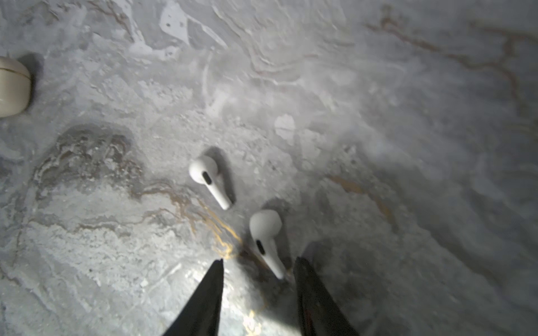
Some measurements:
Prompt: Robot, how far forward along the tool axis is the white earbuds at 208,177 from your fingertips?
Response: around 0.026m

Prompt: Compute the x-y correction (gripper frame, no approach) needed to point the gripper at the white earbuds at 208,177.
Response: 0.026m left, then 0.036m up

